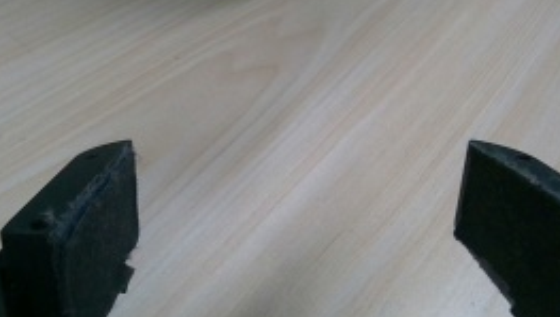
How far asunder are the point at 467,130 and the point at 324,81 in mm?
73

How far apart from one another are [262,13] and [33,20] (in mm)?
118

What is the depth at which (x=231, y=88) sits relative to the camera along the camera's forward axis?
0.218 metres

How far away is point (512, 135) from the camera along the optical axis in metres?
0.232

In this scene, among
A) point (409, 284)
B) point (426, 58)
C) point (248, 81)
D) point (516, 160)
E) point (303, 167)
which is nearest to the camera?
point (516, 160)

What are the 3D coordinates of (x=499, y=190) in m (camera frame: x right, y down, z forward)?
(0.040, 0.006, 0.086)

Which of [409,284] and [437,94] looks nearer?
[409,284]

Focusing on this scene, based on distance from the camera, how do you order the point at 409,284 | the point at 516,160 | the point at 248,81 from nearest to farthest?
1. the point at 516,160
2. the point at 409,284
3. the point at 248,81

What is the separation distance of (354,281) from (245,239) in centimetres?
4.3

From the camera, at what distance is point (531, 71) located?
26.3 centimetres

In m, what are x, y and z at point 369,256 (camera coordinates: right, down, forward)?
(0.034, 0.038, 0.182)

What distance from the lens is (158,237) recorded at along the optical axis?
17.1 cm

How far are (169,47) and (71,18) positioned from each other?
53mm

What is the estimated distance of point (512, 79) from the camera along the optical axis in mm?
256

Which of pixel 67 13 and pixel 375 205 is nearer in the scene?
pixel 375 205

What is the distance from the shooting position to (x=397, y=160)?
0.690 ft

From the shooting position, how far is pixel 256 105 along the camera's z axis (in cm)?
21.4

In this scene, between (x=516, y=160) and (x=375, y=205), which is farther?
(x=375, y=205)

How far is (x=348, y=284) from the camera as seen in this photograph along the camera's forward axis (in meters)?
0.174

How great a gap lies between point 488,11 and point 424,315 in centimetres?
20.5

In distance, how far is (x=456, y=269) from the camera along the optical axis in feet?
0.609

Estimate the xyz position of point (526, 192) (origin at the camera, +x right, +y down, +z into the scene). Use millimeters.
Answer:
(41, 6, 80)

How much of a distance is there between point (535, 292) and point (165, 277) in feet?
0.393
